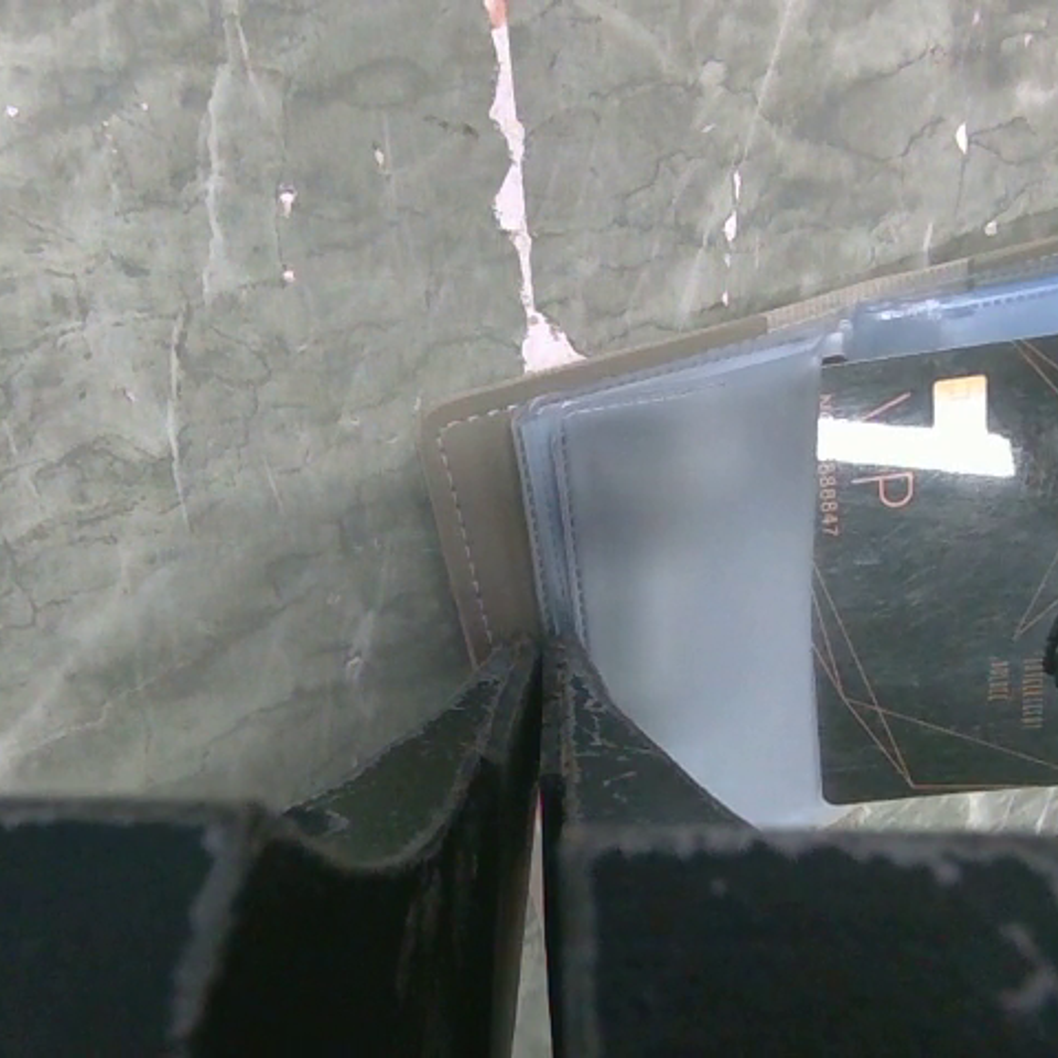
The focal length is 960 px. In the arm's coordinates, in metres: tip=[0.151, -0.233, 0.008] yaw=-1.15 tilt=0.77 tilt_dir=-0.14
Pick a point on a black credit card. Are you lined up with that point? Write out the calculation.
Black credit card: pixel (968, 574)
Going straight down, the gripper lands at: (525, 636)
Gap right in the image ≈ 0.073 m
Gap up in the image ≈ 0.008 m
Image right, in the arm's axes = (cos(yaw), sin(yaw)) = (cos(-1.15), sin(-1.15)) = (0.408, -0.913)
Image up, in the arm's axes = (-sin(yaw), cos(yaw)) = (0.913, 0.408)
Move = gap right × image right + gap up × image up = 0.073 × (0.408, -0.913) + 0.008 × (0.913, 0.408) = (0.037, -0.063) m
New position = tip + move = (0.151, -0.233) + (0.037, -0.063) = (0.188, -0.296) m
Length of the move = √(0.037² + (-0.063)²) = 0.073 m
Lined up (within 0.02 m)? 0.073 ≥ 0.02, so no
